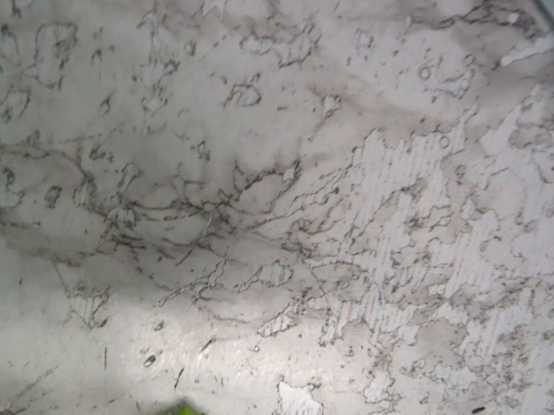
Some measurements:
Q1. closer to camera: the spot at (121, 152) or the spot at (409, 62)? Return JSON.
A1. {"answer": "spot at (121, 152)"}

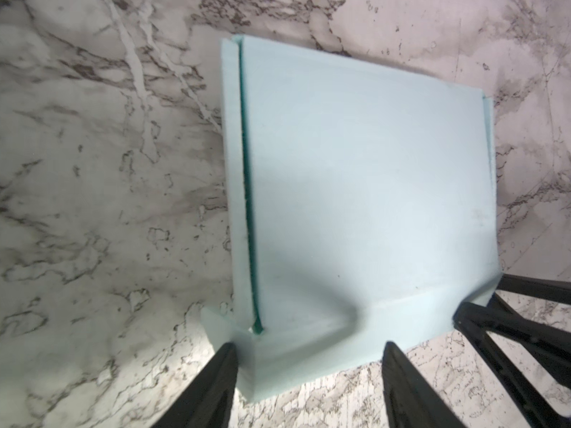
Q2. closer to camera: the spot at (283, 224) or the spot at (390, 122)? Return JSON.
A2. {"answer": "spot at (283, 224)"}

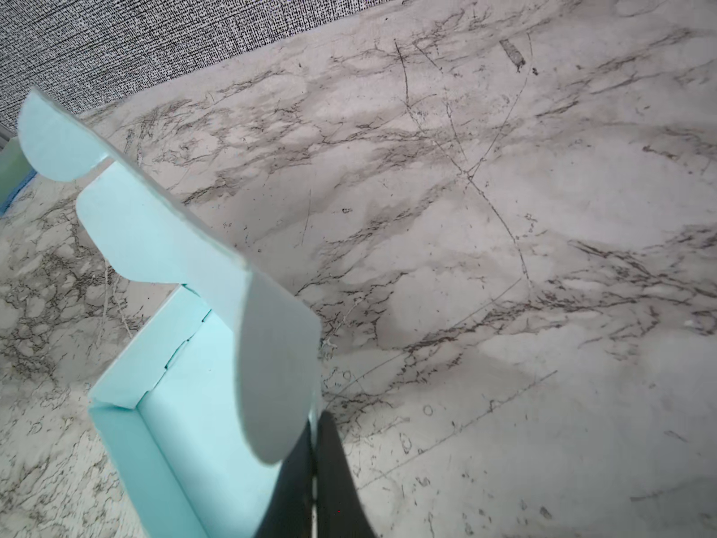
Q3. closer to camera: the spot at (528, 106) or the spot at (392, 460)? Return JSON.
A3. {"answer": "spot at (392, 460)"}

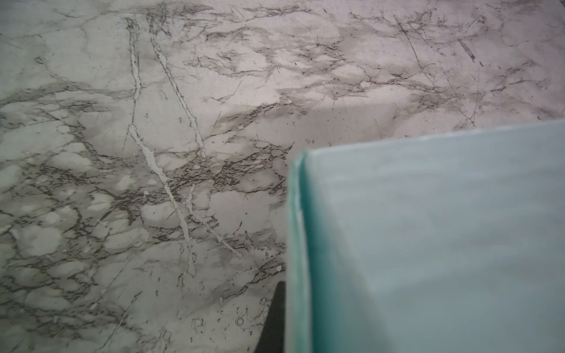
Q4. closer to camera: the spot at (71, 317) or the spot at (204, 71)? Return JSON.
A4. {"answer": "spot at (71, 317)"}

